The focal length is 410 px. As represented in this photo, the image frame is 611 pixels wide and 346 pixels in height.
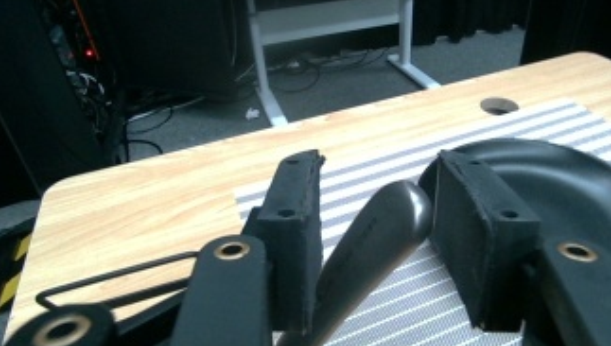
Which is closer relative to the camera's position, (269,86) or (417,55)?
(269,86)

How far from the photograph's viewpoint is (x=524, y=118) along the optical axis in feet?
1.618

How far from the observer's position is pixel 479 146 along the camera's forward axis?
16.17 inches

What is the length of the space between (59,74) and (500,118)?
4.062 ft

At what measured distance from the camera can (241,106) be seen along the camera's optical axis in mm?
1858

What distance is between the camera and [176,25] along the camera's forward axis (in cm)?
158.0

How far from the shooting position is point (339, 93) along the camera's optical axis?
73.76 inches

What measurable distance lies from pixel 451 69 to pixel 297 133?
67.76 inches

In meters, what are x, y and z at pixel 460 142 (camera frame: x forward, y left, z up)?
(0.467, -0.182, 0.035)

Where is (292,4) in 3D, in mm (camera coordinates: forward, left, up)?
(1868, 58, 770)

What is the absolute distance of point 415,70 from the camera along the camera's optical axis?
1.939 m

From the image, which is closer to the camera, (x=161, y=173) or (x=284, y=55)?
(x=161, y=173)

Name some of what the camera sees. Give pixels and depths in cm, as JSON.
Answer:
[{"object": "utensil handle", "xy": [367, 246], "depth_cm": 8.0}]

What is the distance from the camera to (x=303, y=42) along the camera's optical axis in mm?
2133

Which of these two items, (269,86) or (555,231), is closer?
(555,231)

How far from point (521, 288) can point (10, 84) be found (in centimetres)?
142.7

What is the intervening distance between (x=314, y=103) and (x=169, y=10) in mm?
680

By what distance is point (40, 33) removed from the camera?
3.867ft
